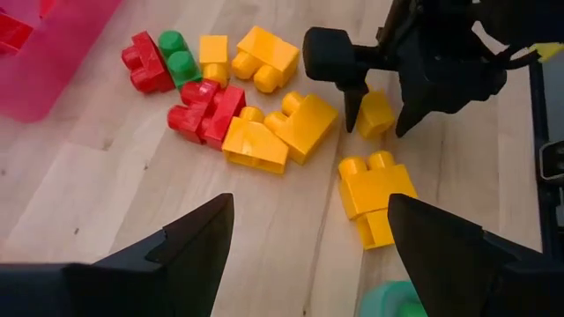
- If the yellow block at [300, 124] were knocked directly away from the green block at [182, 69], would it slide toward the right or left edge of the picture?
A. left
B. right
- B
- Suppose the image is mirrored top-to-bottom; is the yellow block at [300, 124] then positioned higher in it than the green block at [182, 69]?
A. no
B. yes
- B
- If the picture were reflected across its vertical centre line, is the yellow block at [300, 124] then to the right or left of the green block at [182, 69]?
A. right
B. left
- B
- Printing this photo line by line beginning at the top, would the yellow block at [300, 124] start printing later than the green block at [182, 69]?
A. no
B. yes
- B
